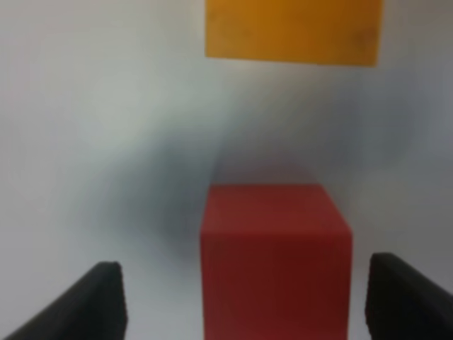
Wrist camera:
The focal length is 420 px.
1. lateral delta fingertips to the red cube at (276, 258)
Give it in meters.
0.008 metres to the right
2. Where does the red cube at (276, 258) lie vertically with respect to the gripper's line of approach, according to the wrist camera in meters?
0.015 metres up
